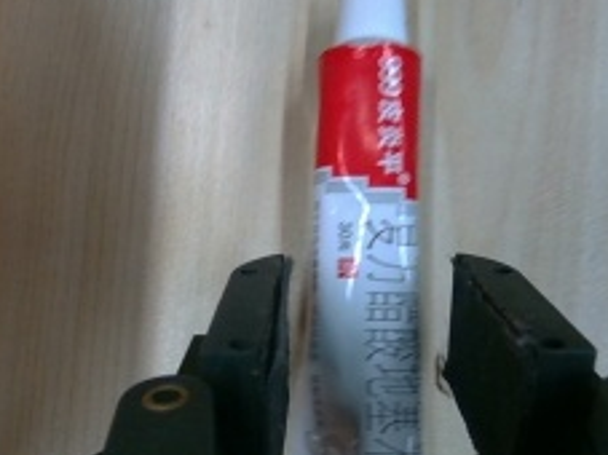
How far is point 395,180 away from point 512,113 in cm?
4.1

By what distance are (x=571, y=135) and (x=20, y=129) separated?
0.404 feet

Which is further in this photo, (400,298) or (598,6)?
(598,6)

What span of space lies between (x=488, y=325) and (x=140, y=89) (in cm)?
9.6

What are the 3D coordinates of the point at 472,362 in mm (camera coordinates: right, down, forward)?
(24, 19, 81)

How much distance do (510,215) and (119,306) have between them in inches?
3.40

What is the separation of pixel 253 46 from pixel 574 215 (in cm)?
8.1

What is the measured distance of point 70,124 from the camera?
0.439ft

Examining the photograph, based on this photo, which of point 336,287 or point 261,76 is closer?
point 336,287

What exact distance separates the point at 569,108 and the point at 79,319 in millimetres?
117

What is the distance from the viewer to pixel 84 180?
131mm

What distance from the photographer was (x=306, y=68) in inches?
5.26

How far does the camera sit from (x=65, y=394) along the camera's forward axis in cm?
12.2

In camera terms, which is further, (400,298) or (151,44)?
(151,44)

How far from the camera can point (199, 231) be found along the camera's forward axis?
5.02 inches

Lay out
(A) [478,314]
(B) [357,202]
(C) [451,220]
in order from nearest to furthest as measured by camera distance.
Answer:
(A) [478,314] → (B) [357,202] → (C) [451,220]

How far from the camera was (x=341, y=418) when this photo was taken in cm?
8.7

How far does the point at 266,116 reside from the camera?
0.432 ft

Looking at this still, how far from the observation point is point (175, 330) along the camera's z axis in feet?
0.405

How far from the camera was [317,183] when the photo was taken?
10.8cm

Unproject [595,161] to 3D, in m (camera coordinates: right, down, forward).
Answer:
(0.064, -0.014, 0.126)

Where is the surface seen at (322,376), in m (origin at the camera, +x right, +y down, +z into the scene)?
(0.003, 0.023, 0.090)

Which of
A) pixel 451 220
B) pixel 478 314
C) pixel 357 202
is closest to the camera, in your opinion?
pixel 478 314
